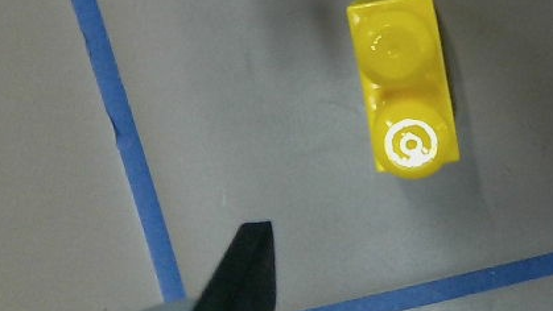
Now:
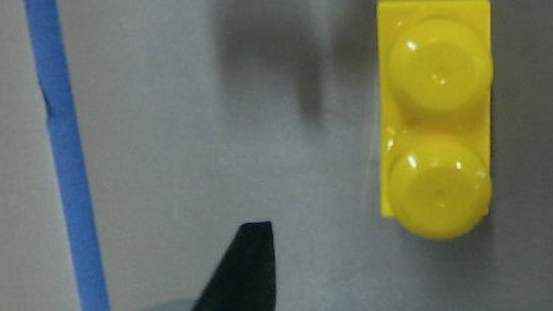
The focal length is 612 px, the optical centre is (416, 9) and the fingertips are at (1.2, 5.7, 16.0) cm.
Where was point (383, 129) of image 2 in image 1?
[367, 106]
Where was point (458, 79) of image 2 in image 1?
[407, 52]
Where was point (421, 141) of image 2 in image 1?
[393, 108]
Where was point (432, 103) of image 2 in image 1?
[391, 74]
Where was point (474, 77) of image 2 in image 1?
[419, 48]
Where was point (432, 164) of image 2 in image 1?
[401, 122]
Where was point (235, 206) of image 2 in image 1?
[269, 189]
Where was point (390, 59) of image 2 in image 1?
[357, 47]
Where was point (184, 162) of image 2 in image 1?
[225, 159]
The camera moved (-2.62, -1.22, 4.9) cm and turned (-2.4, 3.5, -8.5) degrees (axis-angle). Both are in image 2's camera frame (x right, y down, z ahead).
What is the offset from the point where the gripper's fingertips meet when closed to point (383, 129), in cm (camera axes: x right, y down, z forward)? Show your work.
Match in image 1: (367, 106)
Lens distortion: small
Without the rotation = (367, 106) rotated by (2.4, -3.5, 8.5) degrees = (318, 70)
Shift in x = 318 - 383 = -65 px
Pixels from centre = 318 - 416 = -98 px
Depth = (focal length · move right - pixels from centre · move ahead) / shift = (612 · (-2.62) - (-98) · 4.9) / (-65) = (-1603.44 - (-480.2)) / (-65) = -1123.24 / (-65) = 17.3 cm
Right of the camera = (x - centre x) · depth / focal length = (383 - 416) · 17.3 / 612 = -0.9 cm
Down from the camera = (y - centre y) · depth / focal length = (129 - 9) · 17.3 / 612 = 3.4 cm
Offset = (right, down, depth) - fingertips = (-0.9, 3.4, 17.3) - (1.2, 5.7, 16.0) = (-2.1, -2.3, 1.3) cm
Between the fingers? no
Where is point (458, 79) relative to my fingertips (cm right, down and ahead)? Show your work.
Match in image 1: (407, 52)
Lens distortion: small
Without the rotation = (407, 52) rotated by (2.4, -3.5, 8.5) degrees = (365, 22)
Shift in x = 365 - 458 = -93 px
Pixels from centre = 365 - 416 = -51 px
Depth = (focal length · move right - pixels from centre · move ahead) / shift = (612 · (-2.62) - (-51) · 4.9) / (-93) = (-1603.44 - (-249.9)) / (-93) = -1353.54 / (-93) = 14.6 cm
Right of the camera = (x - centre x) · depth / focal length = (458 - 416) · 14.6 / 612 = 1.0 cm
Down from the camera = (y - centre y) · depth / focal length = (79 - 9) · 14.6 / 612 = 1.7 cm
Offset = (right, down, depth) - fingertips = (1.0, 1.7, 14.6) - (1.2, 5.7, 16.0) = (-0.2, -4.0, -1.4) cm
Between the fingers? no
